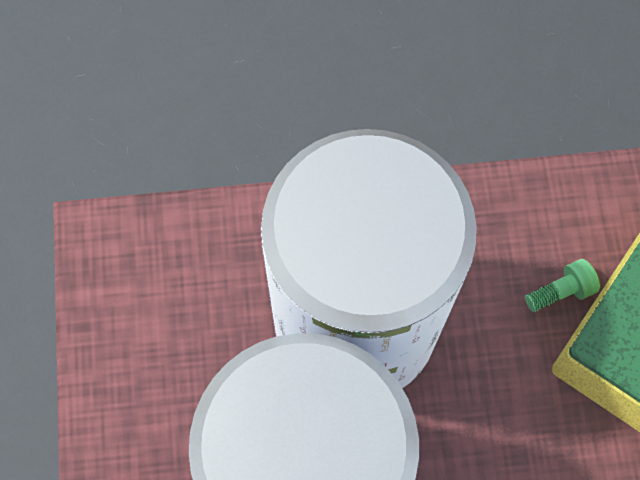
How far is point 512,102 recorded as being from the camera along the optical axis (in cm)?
131.8

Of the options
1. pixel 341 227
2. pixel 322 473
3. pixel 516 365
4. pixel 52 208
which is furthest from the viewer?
pixel 52 208

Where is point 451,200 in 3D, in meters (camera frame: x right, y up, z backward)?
(0.040, 0.012, -0.326)

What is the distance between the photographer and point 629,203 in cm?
45.6

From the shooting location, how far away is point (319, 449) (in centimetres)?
30.1

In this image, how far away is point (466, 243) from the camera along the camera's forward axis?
12.70 inches

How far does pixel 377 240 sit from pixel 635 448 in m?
0.169

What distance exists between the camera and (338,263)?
12.57 inches

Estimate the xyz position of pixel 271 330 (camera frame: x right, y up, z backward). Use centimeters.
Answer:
(-2.0, -3.7, -43.8)

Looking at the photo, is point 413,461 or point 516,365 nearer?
point 413,461

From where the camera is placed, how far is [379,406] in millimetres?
305

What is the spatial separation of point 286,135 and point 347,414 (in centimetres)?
101.5

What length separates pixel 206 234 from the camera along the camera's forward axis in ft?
1.481

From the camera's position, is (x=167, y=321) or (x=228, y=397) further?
(x=167, y=321)

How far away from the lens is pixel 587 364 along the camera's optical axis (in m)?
0.396

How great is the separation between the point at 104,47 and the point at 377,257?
1090mm

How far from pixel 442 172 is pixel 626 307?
4.58 inches
